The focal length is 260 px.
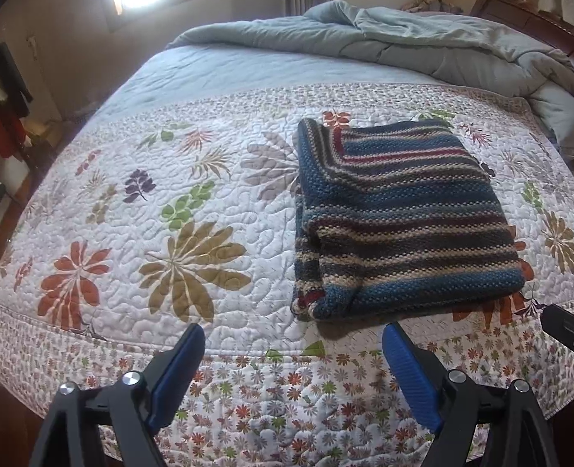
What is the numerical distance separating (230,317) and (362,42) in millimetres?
913

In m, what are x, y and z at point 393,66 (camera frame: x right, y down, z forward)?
(0.349, -0.572, 0.665)

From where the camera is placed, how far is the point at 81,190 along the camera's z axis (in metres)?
0.400

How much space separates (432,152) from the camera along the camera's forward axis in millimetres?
264

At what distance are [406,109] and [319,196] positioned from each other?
0.419 metres

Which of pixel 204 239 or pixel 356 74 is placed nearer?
pixel 204 239

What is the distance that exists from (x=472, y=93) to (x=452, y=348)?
0.719 meters

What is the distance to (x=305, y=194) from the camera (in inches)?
9.52

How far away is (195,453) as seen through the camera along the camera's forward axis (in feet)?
0.538

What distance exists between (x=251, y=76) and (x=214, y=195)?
554 millimetres

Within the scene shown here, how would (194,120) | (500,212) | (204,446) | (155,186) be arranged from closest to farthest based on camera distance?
(204,446)
(500,212)
(155,186)
(194,120)

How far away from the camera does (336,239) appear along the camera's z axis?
8.37 inches

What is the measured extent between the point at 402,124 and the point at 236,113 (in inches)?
14.22

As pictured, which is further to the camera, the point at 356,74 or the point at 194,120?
the point at 356,74

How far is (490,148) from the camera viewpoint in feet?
1.243

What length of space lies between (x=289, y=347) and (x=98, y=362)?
238mm

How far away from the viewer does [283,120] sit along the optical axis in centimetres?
46.9

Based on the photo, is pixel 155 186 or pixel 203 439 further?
pixel 155 186

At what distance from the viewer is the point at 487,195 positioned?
21.7 cm

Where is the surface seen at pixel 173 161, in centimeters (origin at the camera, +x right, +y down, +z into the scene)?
(-20.6, -13.4, 41.8)

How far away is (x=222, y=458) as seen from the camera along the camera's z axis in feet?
0.534

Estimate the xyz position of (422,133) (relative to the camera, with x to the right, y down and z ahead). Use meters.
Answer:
(0.182, -0.140, 0.292)

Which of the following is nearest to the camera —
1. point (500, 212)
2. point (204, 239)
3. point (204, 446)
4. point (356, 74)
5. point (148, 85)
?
point (204, 446)
